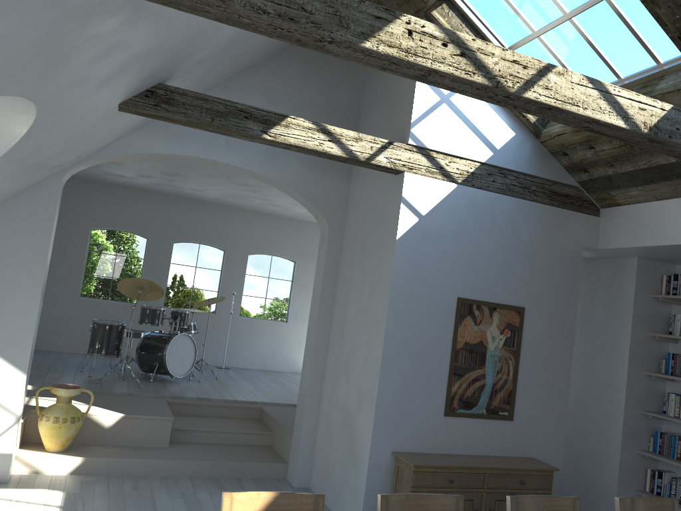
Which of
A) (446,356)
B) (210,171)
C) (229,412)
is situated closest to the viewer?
(446,356)

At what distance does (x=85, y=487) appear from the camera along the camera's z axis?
5.18m

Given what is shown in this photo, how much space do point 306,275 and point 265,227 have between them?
1.23 metres

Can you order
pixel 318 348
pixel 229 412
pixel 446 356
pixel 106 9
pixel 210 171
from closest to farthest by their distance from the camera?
1. pixel 106 9
2. pixel 446 356
3. pixel 318 348
4. pixel 229 412
5. pixel 210 171

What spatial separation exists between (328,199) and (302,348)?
227 inches

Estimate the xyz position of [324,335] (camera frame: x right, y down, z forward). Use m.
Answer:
(-0.16, 0.83, 6.13)

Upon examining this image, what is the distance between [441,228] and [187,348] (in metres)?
4.77

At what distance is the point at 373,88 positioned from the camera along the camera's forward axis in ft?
20.0

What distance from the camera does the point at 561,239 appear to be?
570 centimetres

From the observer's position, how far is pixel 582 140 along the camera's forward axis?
5.26m

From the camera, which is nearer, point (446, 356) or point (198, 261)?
point (446, 356)

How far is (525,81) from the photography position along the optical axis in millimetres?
3171

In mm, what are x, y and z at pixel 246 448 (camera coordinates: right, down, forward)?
(-1057, 2162, 6623)

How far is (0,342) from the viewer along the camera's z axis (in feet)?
16.6

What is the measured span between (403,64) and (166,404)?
5.30 meters

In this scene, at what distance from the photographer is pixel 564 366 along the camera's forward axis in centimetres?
567

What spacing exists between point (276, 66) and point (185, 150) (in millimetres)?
1303

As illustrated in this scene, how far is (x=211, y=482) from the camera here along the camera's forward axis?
5758mm

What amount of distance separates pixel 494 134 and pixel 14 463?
17.3 feet

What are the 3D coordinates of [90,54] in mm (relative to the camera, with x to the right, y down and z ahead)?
(-1296, -1041, 3062)

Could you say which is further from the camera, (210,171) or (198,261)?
(198,261)

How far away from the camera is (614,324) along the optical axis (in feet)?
20.3

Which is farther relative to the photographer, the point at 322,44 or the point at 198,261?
the point at 198,261
